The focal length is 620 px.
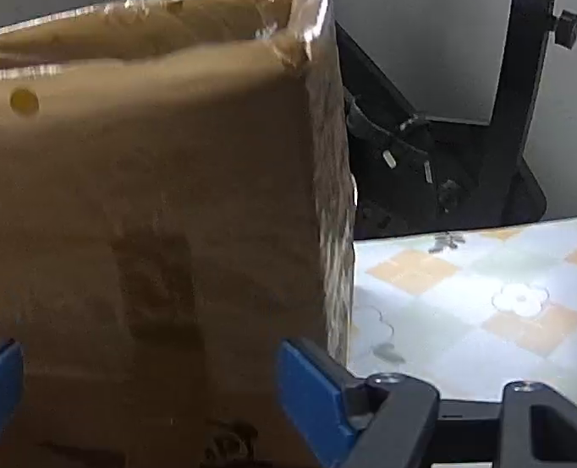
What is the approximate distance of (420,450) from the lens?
0.259 feet

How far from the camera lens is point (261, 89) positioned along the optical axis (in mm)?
194

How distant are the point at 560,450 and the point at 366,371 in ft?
1.005

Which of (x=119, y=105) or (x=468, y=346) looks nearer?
(x=119, y=105)

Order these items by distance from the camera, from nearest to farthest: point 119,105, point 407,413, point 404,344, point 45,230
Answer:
point 407,413
point 119,105
point 45,230
point 404,344

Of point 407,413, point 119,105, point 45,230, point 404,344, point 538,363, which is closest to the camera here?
point 407,413

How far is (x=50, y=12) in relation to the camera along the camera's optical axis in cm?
125.4

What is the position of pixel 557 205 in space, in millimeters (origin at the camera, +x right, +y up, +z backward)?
(562, 49, -1228)

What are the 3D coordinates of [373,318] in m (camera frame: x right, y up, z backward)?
(0.059, -0.057, -0.430)

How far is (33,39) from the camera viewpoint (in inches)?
15.45

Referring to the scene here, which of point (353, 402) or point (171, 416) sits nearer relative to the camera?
point (353, 402)

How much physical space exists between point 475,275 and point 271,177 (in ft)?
0.983

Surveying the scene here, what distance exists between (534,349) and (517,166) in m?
0.673

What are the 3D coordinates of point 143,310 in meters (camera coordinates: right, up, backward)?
(-0.055, -0.030, -0.237)

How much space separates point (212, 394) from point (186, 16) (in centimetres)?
23.6

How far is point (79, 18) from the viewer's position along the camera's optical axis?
0.384m

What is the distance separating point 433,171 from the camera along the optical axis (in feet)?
3.309

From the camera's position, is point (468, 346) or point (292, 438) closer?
point (292, 438)

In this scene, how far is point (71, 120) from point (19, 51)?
9.77 inches

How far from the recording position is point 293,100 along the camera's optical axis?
0.197 m

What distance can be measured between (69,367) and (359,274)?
10.62 inches

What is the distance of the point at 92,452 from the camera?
0.286m

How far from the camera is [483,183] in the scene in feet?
3.389
